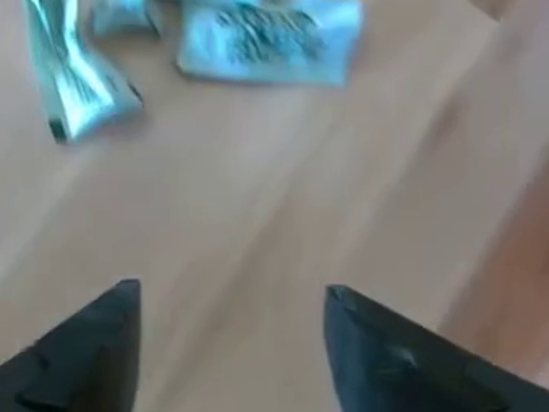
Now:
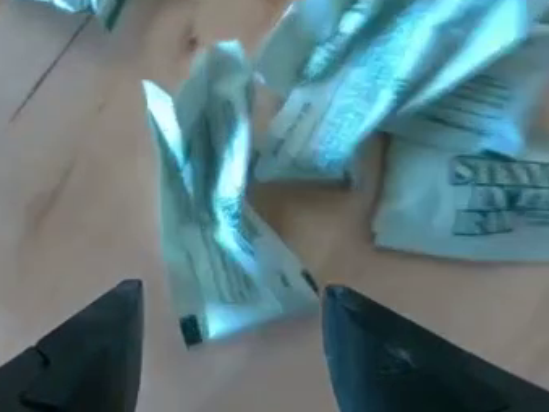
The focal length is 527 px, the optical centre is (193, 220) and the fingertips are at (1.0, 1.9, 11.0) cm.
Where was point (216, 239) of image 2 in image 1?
[69, 65]
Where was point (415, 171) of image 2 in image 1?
[197, 20]
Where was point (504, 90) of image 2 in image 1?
out of view
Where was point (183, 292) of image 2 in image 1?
[50, 103]
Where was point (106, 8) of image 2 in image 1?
out of view
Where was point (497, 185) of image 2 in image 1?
[249, 24]
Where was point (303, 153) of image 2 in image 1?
[119, 4]
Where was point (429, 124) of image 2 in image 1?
out of view
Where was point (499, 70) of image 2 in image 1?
out of view
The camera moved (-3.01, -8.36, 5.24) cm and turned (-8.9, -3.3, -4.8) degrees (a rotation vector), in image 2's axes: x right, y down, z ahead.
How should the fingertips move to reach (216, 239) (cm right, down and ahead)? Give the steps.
In image 1: (69, 65)
Lens distortion: small
Corrected for the turn = (69, 65) rotated by (8.9, 3.3, 4.8) degrees = (112, -36)
Shift in y = -36 − 239 = -275 px
Pixels from centre = -36 − 220 = -256 px
Depth = (focal length × move down − pixels from centre × move ahead) ÷ shift = (527 × (-8.36) − (-256) × 5.24) ÷ (-275) = (-4405.72 − (-1341.44)) ÷ (-275) = -3064.28 ÷ (-275) = 11.1 cm
Right of the camera = (x − centre x) × depth ÷ focal length = (216 − 193) × 11.1 ÷ 527 = 0.5 cm
Down from the camera = (y − centre y) × depth ÷ focal length = (239 − 220) × 11.1 ÷ 527 = 0.4 cm
From the fingertips = (right, down, depth) − fingertips = (0.5, 0.4, 11.1) − (1.0, 1.9, 11.0) = (-0.5, -1.5, 0.1) cm
Between the fingers? maybe
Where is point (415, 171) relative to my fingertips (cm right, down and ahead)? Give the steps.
In image 1: (197, 20)
Lens distortion: small
Corrected for the turn = (197, 20) rotated by (8.9, 3.3, 4.8) degrees = (251, -79)
Shift in y = -79 − 171 = -250 px
Pixels from centre = -79 − 220 = -299 px
Depth = (focal length × move down − pixels from centre × move ahead) ÷ shift = (527 × (-8.36) − (-299) × 5.24) ÷ (-250) = (-4405.72 − (-1566.76)) ÷ (-250) = -2838.96 ÷ (-250) = 11.4 cm
Right of the camera = (x − centre x) × depth ÷ focal length = (415 − 193) × 11.4 ÷ 527 = 4.8 cm
Down from the camera = (y − centre y) × depth ÷ focal length = (171 − 220) × 11.4 ÷ 527 = -1.1 cm
From the fingertips = (right, down, depth) − fingertips = (4.8, -1.1, 11.4) − (1.0, 1.9, 11.0) = (3.8, -3.0, 0.4) cm
Between the fingers? no
